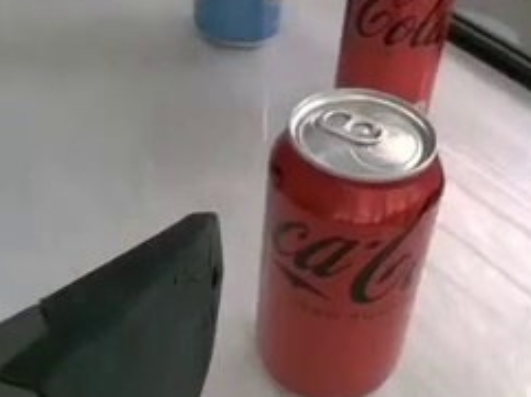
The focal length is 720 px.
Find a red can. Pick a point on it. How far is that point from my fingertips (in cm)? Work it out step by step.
Where the fingertips would meet: pixel (430, 243), depth ~ 10.9 cm
Red can: pixel (358, 170), depth ~ 24.5 cm
Ahead = object depth - fingertip depth = 24.5 - 10.9 = 13.6 cm
Right of the fingertips ~ -1.1 cm
Down from the fingertips ~ -0.1 cm
Straight-line distance = sqrt(ahead**2 + right**2 + down**2) = sqrt(13.6**2 + (-1.1)**2 + (-0.1)**2) = 13.6 cm
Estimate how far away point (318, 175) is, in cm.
24.4
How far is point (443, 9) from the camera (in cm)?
43.2
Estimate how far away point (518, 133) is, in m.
0.504
